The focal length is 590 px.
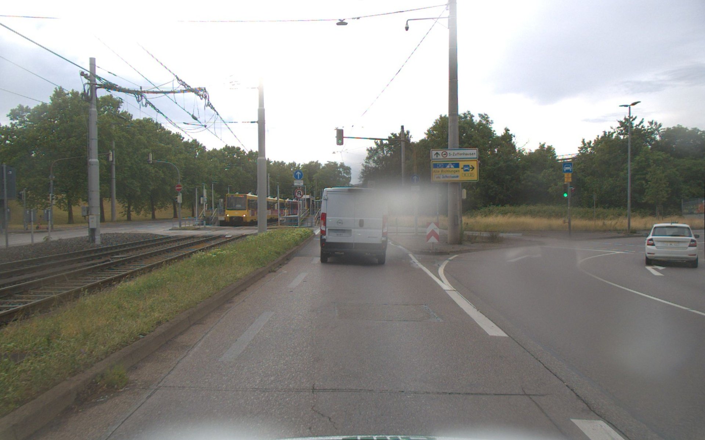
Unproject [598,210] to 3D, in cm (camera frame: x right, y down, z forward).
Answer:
(2370, -58, 5855)

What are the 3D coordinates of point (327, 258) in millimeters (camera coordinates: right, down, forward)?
(-884, 1144, 17036)

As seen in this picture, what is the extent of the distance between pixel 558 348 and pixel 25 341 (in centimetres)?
571

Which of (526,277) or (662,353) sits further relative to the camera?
(526,277)

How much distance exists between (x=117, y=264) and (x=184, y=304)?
34.4ft

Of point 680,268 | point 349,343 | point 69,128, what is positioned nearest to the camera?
point 349,343

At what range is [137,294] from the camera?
361 inches

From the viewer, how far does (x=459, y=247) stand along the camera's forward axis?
24.3 metres

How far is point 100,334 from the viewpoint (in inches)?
244

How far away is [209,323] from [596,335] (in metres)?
5.07

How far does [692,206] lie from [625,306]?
60.2 metres

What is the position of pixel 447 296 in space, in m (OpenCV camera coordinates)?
(1.60, 1.38, 10.68)

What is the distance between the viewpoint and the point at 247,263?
14211mm

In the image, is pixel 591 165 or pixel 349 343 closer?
pixel 349 343

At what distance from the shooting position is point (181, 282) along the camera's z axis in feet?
32.7

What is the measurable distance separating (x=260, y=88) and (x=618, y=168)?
50.8 m

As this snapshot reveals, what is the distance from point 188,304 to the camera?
838 centimetres

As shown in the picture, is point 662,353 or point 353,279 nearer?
point 662,353

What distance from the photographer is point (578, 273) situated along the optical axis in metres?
16.0

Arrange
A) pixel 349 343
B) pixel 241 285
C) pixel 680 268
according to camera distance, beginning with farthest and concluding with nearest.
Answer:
pixel 680 268, pixel 241 285, pixel 349 343

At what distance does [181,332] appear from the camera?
724cm

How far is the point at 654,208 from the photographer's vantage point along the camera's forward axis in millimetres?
62463

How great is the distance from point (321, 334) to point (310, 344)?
47 cm
